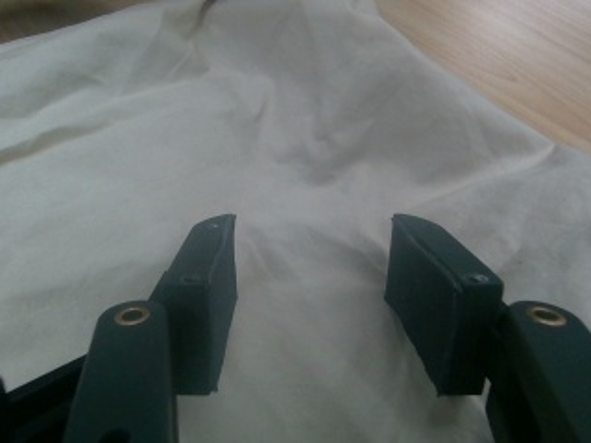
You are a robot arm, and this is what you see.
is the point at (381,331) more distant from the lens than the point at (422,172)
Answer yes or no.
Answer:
No.
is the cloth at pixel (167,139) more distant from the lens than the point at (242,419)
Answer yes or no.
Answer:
Yes.
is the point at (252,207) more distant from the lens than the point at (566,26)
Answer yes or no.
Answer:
No.
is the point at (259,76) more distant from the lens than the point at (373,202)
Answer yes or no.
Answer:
Yes.
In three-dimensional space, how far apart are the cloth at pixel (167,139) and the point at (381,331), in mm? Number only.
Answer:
119
